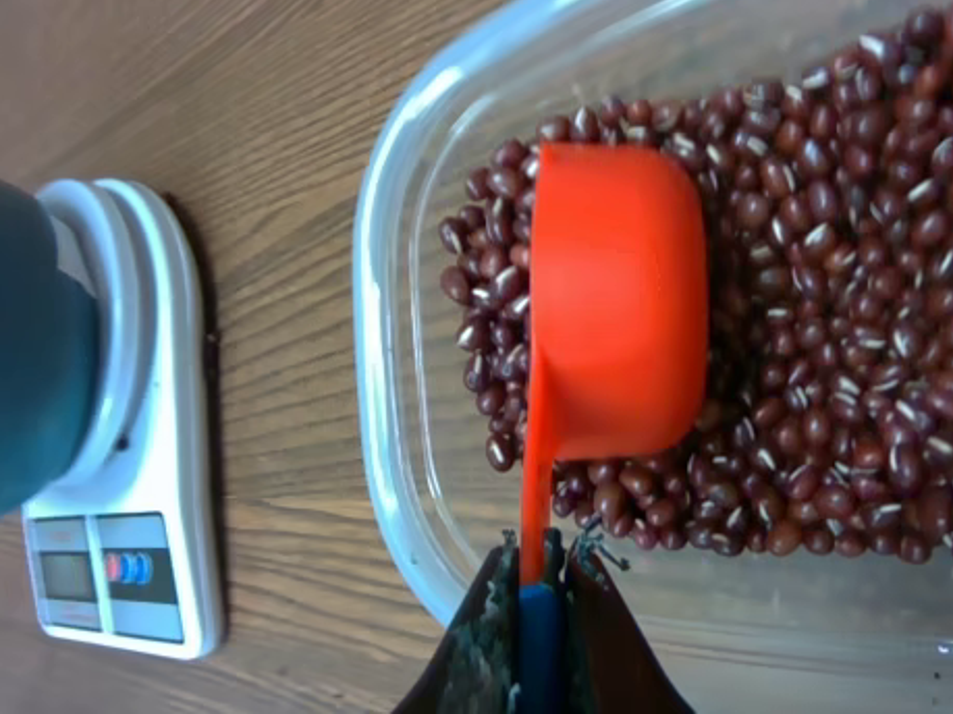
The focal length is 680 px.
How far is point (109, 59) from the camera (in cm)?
38.3
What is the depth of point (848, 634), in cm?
15.1
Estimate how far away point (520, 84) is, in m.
0.12
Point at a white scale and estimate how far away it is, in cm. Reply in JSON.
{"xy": [119, 519], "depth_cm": 29.7}
